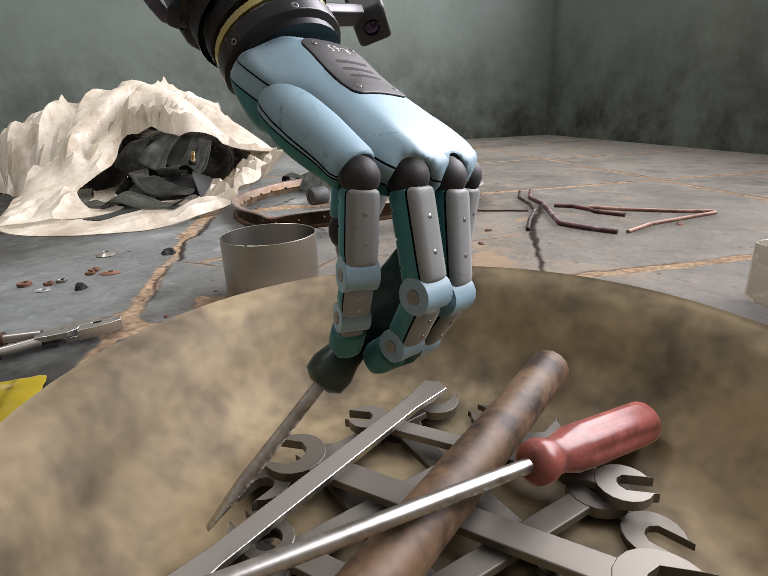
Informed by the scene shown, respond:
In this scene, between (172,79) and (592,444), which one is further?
(172,79)

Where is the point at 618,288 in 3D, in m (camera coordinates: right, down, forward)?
(0.157, 0.000, 0.340)

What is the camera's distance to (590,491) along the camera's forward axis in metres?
0.25

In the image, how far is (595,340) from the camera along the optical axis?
340mm

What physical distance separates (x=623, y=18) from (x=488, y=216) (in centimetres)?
186.9

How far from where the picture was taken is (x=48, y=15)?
2260mm

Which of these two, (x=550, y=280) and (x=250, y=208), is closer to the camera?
(x=550, y=280)

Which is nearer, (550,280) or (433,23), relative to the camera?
(550,280)

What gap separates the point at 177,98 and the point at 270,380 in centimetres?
129.1

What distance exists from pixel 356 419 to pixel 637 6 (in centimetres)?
244.7

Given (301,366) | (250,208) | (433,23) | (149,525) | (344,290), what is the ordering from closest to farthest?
(344,290) < (149,525) < (301,366) < (250,208) < (433,23)

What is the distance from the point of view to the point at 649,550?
211 mm

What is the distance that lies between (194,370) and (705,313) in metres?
0.31

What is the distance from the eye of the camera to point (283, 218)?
2.817ft

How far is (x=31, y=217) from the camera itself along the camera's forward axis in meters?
1.04

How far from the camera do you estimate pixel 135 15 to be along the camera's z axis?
2327 mm

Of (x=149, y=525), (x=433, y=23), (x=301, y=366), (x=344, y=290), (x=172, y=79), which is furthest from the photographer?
(x=433, y=23)

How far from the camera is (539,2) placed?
105.42 inches

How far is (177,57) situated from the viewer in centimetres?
241.6

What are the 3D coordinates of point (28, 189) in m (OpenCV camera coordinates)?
(-0.815, -0.226, 1.165)

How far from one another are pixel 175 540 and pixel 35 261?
680 millimetres

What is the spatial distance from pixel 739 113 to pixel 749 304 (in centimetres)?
159.9

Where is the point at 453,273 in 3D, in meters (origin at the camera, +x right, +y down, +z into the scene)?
(0.028, -0.006, 0.206)
